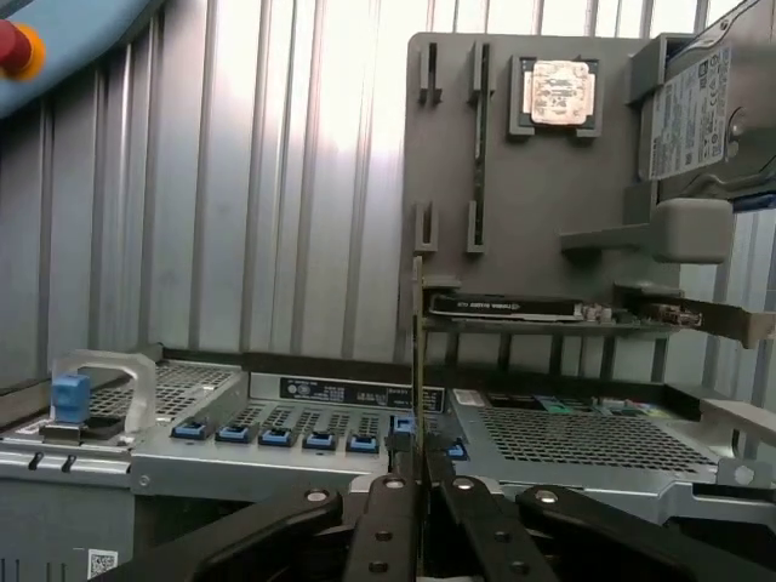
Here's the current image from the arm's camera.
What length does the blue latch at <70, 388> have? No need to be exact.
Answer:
2 cm
